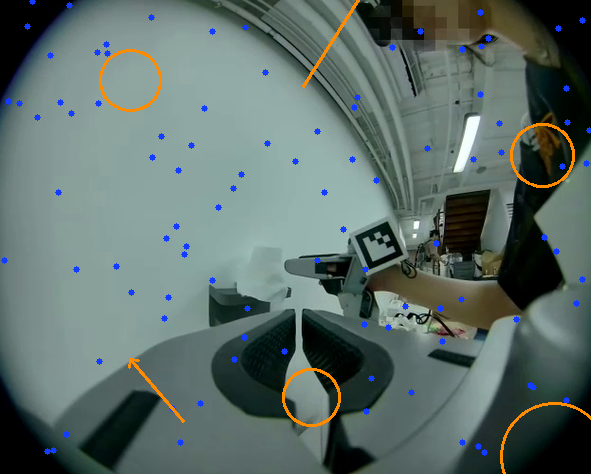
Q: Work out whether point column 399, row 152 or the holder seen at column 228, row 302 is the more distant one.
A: point column 399, row 152
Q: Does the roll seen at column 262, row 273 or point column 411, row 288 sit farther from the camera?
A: the roll seen at column 262, row 273
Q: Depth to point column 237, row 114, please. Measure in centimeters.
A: approx. 35.8cm
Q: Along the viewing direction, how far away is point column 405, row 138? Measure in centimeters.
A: approx. 117.5cm
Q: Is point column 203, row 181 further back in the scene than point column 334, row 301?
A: no
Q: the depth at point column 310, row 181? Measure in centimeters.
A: approx. 60.3cm
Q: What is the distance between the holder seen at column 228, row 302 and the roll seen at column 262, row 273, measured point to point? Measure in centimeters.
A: approx. 8.9cm
